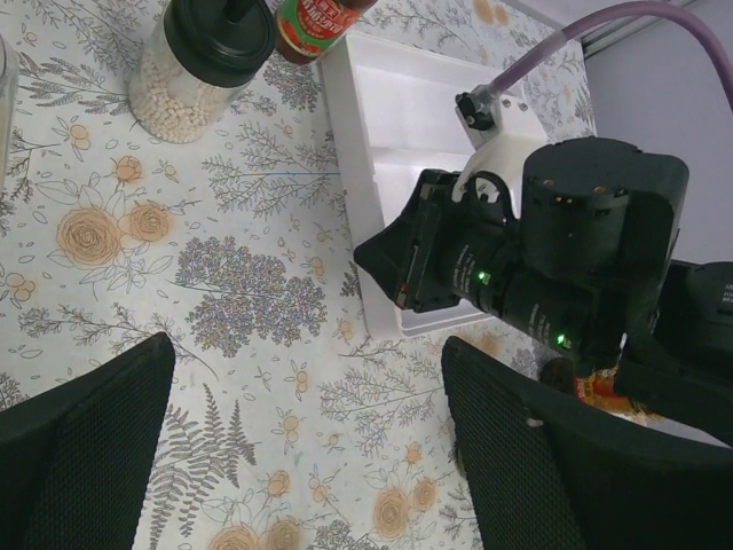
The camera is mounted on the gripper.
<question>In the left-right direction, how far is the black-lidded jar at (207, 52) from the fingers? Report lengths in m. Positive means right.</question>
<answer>-0.059</answer>
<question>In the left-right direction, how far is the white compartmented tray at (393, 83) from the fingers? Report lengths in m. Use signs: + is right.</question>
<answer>0.082</answer>
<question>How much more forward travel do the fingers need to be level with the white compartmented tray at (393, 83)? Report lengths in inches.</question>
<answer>16.0</answer>
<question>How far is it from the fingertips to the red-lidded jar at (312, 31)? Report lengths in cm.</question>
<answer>33.5</answer>
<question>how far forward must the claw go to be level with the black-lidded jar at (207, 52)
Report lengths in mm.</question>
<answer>192</answer>
